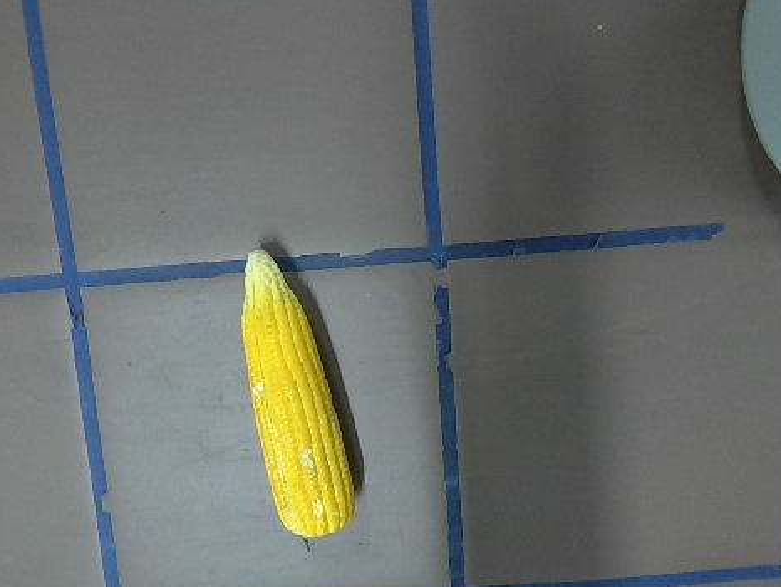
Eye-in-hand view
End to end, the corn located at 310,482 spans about 7.5 inches.
